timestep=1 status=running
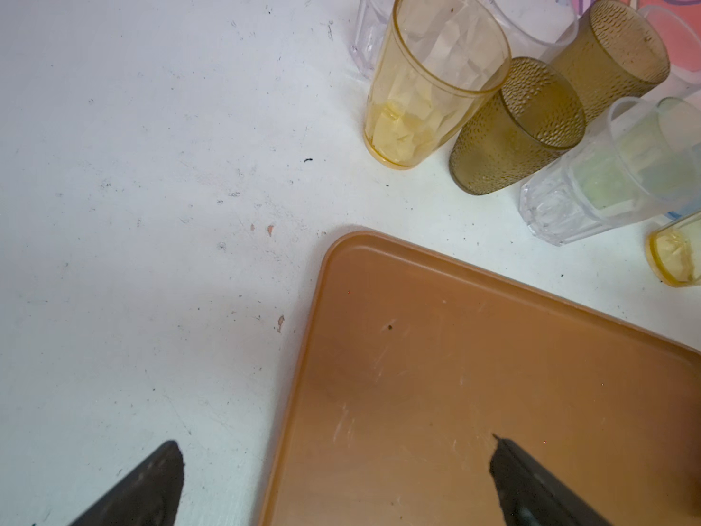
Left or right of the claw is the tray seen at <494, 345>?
Pretty sure it's right.
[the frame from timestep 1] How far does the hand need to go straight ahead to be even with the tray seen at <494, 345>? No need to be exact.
Around 14 cm to go.
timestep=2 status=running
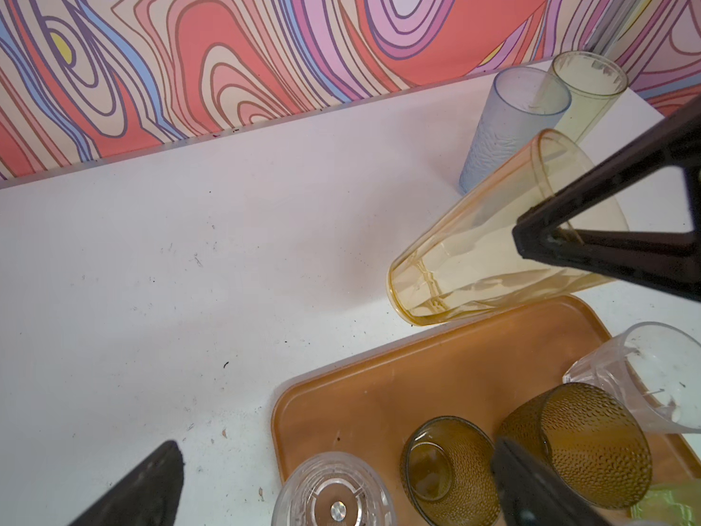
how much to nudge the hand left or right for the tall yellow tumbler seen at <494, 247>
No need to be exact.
For the tall yellow tumbler seen at <494, 247>: 9 cm to the right.
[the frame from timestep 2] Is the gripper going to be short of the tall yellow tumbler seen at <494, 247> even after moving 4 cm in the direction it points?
Yes
